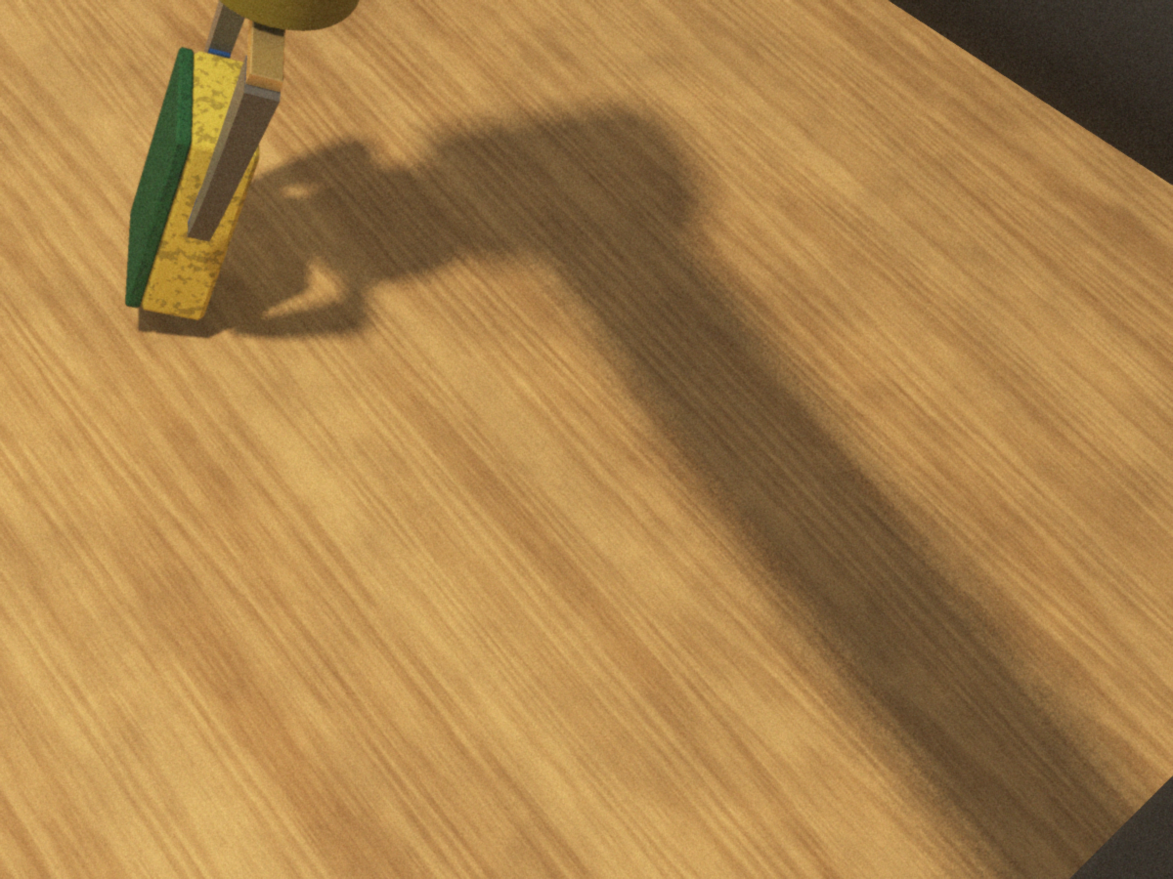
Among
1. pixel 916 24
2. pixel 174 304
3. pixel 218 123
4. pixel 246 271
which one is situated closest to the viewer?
pixel 218 123

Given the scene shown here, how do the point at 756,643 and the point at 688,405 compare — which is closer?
the point at 756,643

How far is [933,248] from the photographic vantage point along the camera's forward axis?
907 millimetres

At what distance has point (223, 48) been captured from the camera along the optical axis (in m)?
0.724

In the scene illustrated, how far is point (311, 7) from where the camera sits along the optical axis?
61.8 cm

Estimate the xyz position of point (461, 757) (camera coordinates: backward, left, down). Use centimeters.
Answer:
(-65.7, 4.6, 11.7)

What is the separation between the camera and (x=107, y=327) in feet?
2.489

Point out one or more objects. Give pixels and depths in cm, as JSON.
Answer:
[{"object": "sponge", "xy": [174, 188], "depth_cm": 69.6}]

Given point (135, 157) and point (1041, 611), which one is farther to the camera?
point (135, 157)

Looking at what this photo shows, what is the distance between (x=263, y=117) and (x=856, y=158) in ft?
1.343

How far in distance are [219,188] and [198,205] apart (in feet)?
0.063

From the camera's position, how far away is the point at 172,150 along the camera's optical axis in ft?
2.243

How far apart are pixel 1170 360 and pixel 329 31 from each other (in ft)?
1.500

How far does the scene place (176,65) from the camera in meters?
0.716

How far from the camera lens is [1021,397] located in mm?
848

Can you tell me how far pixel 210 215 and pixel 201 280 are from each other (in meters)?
0.062

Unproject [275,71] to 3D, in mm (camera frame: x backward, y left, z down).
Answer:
(-617, 107, -127)

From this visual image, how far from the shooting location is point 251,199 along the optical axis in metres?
0.828
